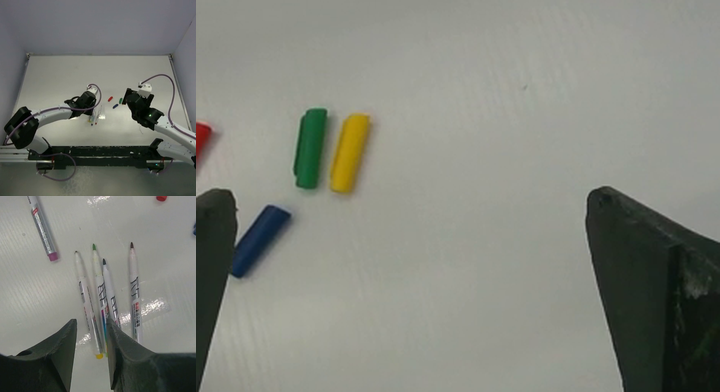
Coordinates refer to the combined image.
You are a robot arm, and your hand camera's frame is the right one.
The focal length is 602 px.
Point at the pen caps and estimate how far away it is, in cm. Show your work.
Location: (311, 149)
Edge pixels: (304, 187), (315, 109)
Apparent span = √((315 - 304)² + (187 - 109)²) = 79 px
Physical span ≈ 4.1 cm
Distance from the camera = focal length · physical span / apparent span = 602 · 4.1 / 79 = 31.2 cm
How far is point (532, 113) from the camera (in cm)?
31.1
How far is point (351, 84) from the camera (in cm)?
32.6
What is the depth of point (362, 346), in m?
0.292
